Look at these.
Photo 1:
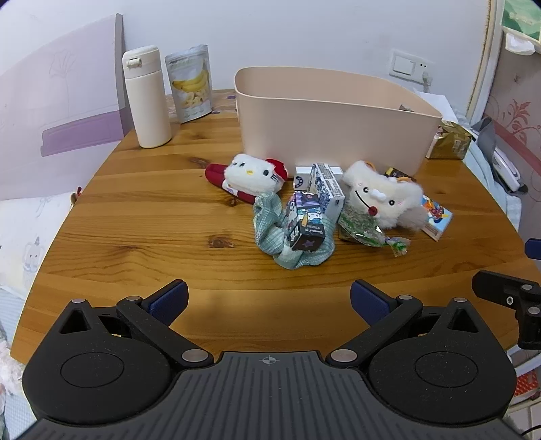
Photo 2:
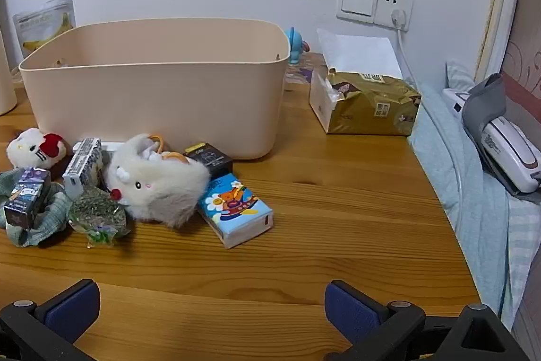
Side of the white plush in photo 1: right.
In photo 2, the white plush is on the left.
